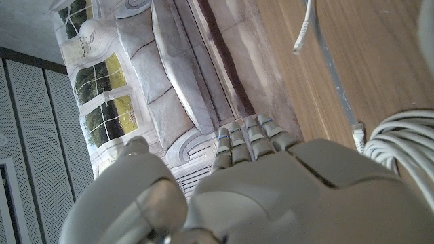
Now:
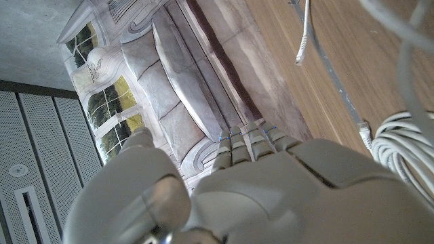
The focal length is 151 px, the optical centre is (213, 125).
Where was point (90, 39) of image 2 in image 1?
[84, 10]
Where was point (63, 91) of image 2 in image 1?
[54, 65]
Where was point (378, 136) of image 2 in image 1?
[373, 138]
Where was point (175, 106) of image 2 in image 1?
[167, 92]
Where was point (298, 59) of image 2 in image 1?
[295, 47]
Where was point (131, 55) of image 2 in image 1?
[126, 32]
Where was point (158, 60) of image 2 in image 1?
[153, 40]
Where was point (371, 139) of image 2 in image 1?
[365, 142]
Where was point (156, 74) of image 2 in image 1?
[149, 54]
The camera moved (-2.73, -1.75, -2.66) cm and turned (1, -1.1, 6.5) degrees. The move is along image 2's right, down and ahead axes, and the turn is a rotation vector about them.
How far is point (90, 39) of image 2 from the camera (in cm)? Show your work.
Match in image 1: (84, 10)
Lens distortion: small, but non-square pixels can throw off triangulation
Estimated depth ≈ 76.0 cm
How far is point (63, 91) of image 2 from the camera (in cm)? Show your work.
Match in image 1: (54, 65)
Lens distortion: small
Corrected for the turn = (54, 65) rotated by (-1, 1.1, -6.5) degrees = (55, 87)
Shift in x = 55 − 63 = -8 px, too small to triangulate
Estimated depth ≈ 131.2 cm
